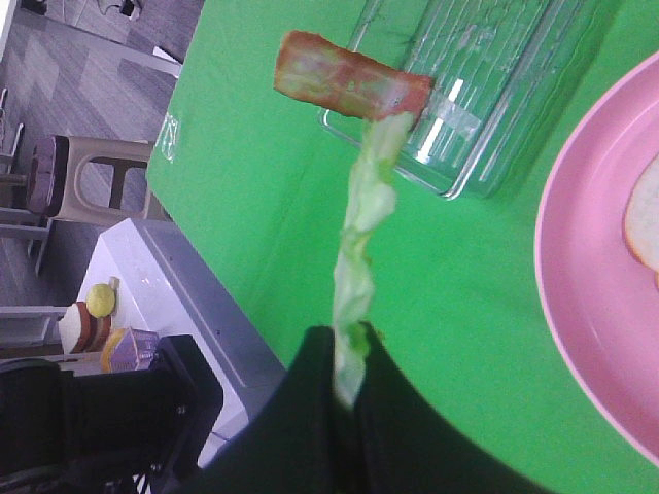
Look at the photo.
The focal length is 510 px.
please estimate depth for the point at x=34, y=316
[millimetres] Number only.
1389
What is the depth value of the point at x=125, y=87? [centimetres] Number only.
266.0
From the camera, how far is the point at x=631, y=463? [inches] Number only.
10.0
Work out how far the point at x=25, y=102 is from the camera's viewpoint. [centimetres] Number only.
403.6
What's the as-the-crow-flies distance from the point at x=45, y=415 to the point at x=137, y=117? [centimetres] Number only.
233.5
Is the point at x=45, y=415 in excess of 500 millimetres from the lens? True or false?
false
